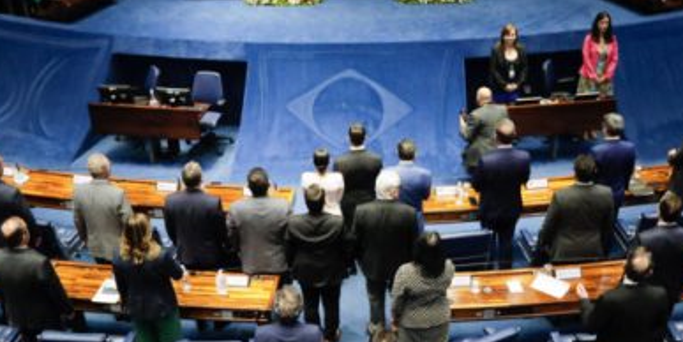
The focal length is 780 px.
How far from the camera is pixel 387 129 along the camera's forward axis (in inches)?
383

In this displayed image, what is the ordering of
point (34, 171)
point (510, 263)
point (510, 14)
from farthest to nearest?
point (510, 14) > point (34, 171) > point (510, 263)

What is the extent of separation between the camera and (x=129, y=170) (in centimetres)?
981

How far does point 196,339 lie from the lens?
6.73 meters

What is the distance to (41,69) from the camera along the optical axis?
10800mm

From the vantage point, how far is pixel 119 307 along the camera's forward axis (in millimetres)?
5830

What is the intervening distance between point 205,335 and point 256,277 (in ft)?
2.92

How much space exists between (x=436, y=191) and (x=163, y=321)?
319 centimetres

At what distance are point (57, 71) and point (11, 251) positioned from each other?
6.02 meters

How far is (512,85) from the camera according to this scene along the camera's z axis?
9344 mm

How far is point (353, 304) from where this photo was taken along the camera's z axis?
713cm

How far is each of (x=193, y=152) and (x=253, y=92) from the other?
3.67 ft

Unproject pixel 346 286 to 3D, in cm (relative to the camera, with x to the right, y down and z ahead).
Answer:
(5, 110, 740)

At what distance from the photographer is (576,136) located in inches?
401

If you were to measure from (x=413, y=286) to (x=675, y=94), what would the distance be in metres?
6.94

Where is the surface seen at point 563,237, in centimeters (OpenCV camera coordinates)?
(173, 52, 602)

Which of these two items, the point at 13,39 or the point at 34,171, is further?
the point at 13,39

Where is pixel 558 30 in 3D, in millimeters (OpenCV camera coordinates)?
(3238, -2092, 11409)

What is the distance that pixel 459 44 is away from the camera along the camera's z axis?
33.2 ft

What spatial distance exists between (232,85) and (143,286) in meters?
5.95

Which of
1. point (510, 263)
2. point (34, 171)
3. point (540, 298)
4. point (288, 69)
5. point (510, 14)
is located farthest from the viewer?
point (510, 14)

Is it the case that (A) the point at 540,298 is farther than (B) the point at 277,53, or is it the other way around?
(B) the point at 277,53
